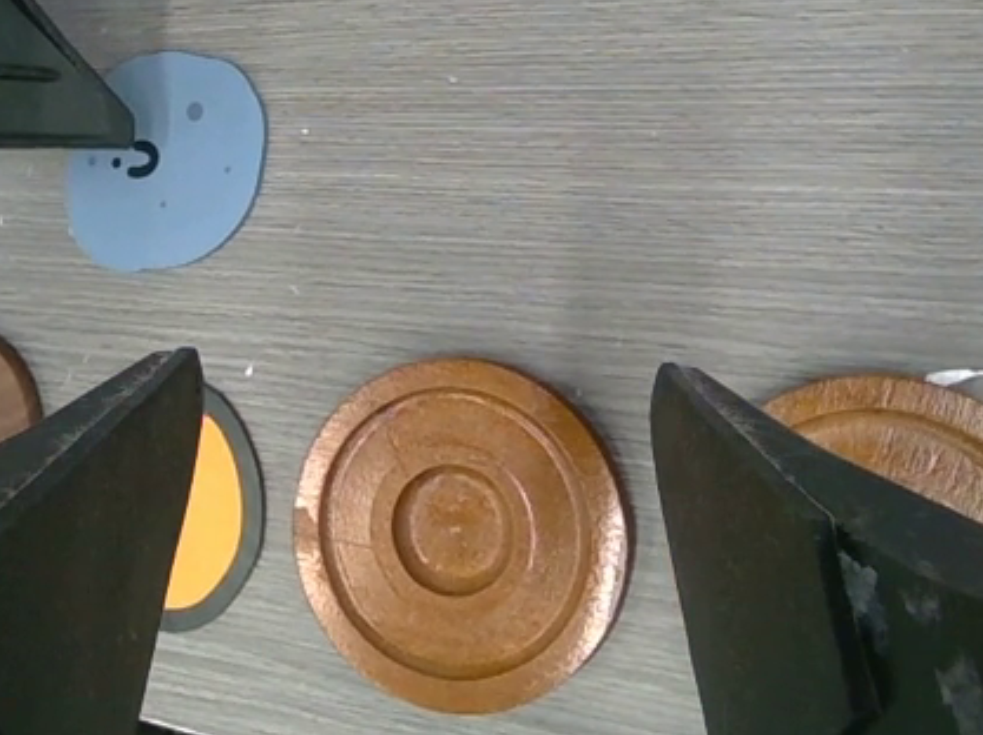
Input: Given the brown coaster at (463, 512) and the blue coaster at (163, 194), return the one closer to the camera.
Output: The brown coaster is nearer.
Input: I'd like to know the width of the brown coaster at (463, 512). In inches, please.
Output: Best guess: 4 in.
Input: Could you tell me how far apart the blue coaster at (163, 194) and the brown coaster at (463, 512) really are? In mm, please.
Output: They're about 159 mm apart.
